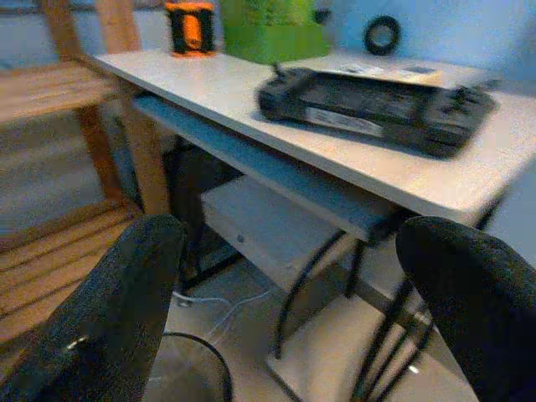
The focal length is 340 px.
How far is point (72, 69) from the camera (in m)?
0.892
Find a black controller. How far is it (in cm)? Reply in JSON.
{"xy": [434, 121], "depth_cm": 25.4}
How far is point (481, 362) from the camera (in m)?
0.071
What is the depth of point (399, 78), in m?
0.422
